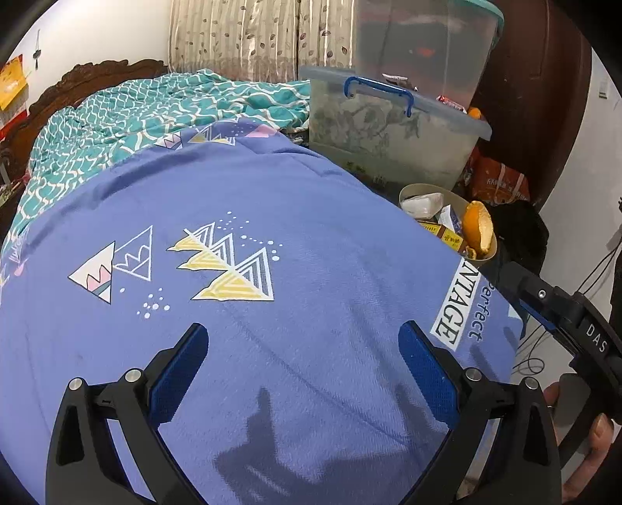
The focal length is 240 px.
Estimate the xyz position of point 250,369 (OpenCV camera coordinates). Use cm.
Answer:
(-4.3, 8.6, 17.3)

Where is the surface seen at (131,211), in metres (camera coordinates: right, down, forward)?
(-0.277, -0.080, 0.302)

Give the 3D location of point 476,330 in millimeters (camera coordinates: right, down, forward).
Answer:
(189, 77, 207)

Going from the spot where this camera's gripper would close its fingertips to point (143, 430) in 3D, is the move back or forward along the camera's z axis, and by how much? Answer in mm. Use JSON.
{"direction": "back", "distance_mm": 90}

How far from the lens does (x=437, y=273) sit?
0.844 ft

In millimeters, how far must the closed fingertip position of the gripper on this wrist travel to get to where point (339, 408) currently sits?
86

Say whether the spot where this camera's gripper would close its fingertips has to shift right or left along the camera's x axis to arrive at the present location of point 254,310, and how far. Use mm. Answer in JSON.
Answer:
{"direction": "left", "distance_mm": 45}

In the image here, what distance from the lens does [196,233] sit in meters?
0.27

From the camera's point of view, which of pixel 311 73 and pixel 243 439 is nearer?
pixel 243 439

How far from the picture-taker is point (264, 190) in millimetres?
343

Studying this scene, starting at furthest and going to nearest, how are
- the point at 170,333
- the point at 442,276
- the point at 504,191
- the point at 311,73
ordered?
the point at 504,191
the point at 311,73
the point at 442,276
the point at 170,333

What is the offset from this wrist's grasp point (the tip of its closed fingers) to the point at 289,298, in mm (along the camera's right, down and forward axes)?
(-15, 0, 92)

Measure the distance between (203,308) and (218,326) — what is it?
0.082 feet

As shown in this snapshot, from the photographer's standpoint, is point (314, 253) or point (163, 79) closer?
point (314, 253)

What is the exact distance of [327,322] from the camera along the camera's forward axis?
20.8 centimetres

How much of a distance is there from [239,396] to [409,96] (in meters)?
0.52

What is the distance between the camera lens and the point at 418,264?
0.867ft

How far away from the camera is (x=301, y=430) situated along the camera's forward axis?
0.14 meters

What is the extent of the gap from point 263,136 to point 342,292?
0.42 m

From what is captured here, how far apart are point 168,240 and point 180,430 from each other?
0.22 m

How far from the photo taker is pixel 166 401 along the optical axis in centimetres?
6.4

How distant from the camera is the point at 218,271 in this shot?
9.27 inches

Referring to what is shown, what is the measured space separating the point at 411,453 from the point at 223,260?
0.26 metres

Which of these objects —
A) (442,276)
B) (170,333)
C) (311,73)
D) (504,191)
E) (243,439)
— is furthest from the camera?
(504,191)

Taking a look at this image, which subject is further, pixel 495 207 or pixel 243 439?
pixel 495 207

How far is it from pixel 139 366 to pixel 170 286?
3.52 inches

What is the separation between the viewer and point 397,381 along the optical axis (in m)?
0.17
